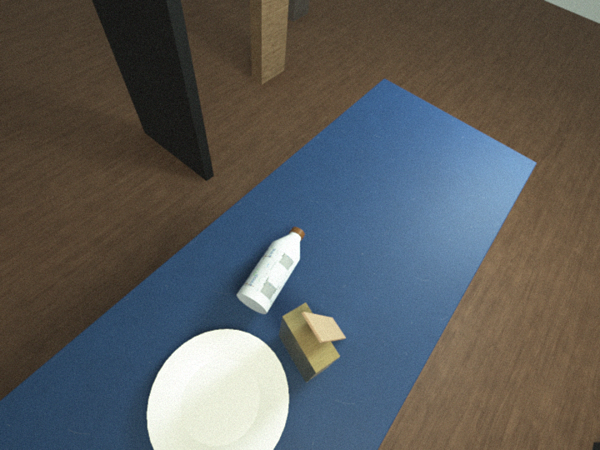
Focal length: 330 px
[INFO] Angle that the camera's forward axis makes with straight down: 32°
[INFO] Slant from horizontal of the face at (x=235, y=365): 1°
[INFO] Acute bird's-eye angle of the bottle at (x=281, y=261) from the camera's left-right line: 61°
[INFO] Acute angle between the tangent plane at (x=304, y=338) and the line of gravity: 90°
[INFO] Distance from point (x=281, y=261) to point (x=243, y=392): 23 centimetres
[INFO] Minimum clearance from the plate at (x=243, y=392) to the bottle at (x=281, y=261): 4 centimetres
